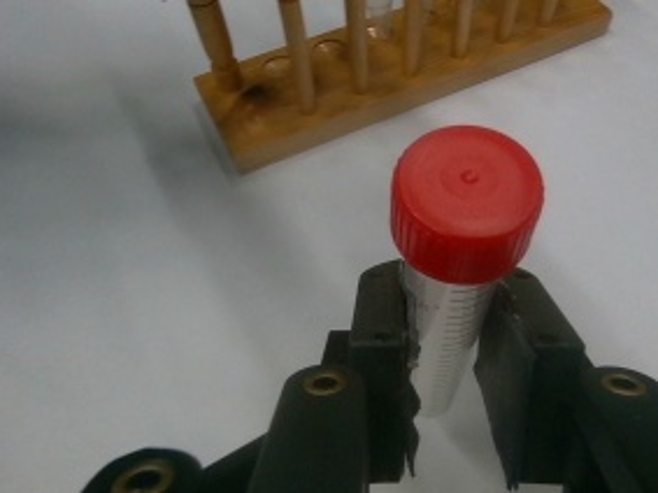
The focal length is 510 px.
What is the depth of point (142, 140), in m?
0.271
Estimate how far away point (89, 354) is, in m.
0.206
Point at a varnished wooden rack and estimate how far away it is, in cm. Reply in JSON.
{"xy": [294, 98], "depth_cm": 26.4}
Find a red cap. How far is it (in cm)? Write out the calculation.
Pixel: (468, 180)
Opposite edges: (467, 126), (467, 282)
Apparent size = 282 − 126 = 156 px
Physical size ≈ 2.0 cm
Depth = focal length × physical size / apparent size = 510 × 2.0 / 156 = 6.5 cm
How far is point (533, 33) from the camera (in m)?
0.289
